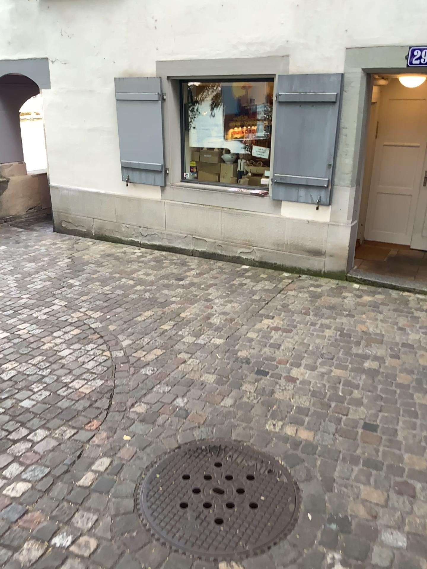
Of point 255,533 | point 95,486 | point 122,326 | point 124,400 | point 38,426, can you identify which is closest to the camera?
point 255,533

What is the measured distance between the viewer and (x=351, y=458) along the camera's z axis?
232cm

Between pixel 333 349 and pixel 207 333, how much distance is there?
97 centimetres

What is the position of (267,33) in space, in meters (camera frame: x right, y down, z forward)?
(0.54, -2.42, 4.69)

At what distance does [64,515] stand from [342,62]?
13.7ft

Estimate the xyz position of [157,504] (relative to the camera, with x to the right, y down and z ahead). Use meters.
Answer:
(-0.24, 0.98, 2.06)

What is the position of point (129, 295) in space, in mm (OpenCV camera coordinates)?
(-806, 168, 4582)

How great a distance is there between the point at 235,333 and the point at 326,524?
6.19ft

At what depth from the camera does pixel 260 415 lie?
8.80 feet

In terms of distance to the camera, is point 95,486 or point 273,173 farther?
point 273,173

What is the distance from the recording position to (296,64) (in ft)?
14.9

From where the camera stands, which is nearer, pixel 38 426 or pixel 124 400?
pixel 38 426

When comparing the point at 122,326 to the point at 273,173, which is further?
the point at 273,173

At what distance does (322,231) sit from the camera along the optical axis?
16.4 feet

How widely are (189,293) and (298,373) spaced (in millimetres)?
1732

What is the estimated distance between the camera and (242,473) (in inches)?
88.5

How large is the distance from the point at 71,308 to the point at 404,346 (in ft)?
9.27

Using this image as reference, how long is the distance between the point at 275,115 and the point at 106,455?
3673 mm

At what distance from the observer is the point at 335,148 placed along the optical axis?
180 inches

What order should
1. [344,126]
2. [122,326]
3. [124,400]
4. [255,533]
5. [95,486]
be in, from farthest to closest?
[344,126] > [122,326] > [124,400] > [95,486] > [255,533]

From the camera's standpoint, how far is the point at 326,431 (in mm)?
2527

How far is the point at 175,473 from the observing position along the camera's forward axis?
2244 millimetres

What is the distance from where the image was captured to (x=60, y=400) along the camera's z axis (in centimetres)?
288
